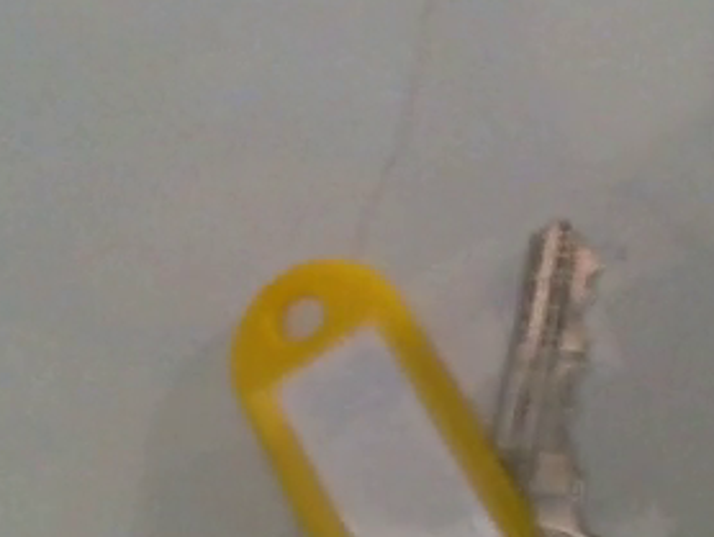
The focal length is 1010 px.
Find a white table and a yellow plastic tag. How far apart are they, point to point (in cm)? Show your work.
White table: at (32, 16), depth: about 14.4 cm
Yellow plastic tag: at (381, 456), depth: about 11.0 cm
Gap in the image plane: about 7.9 cm
Depth gap = 14.4 - 11.0 = 3.4 cm
Straight-line distance = sqrt(gap in the image plane^2 + depth gap^2) = sqrt(7.9^2 + 3.4^2) = 8.6 cm
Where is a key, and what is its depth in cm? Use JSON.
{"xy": [545, 366], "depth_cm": 11.1}
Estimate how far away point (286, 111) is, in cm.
12.9
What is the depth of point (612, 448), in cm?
10.8
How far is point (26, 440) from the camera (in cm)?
12.5
